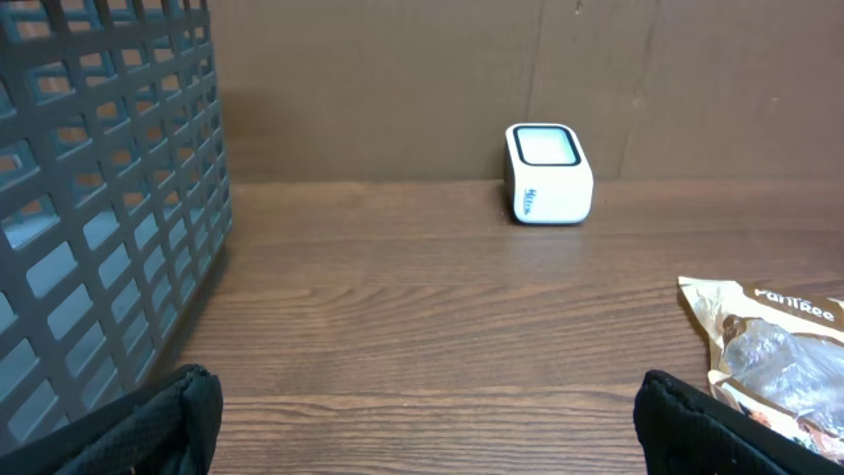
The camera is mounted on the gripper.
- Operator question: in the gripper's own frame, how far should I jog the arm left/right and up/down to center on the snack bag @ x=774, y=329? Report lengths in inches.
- 9.6 inches to the right; 4.5 inches down.
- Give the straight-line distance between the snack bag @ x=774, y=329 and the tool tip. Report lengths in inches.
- 12.5 inches.
